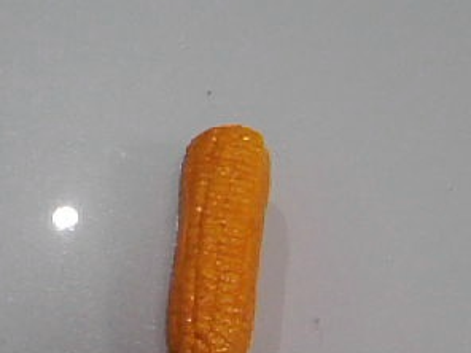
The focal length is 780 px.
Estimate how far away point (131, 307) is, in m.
0.380
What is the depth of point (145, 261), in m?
0.392
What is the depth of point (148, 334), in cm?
37.2
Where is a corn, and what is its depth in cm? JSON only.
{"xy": [225, 180], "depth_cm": 36.3}
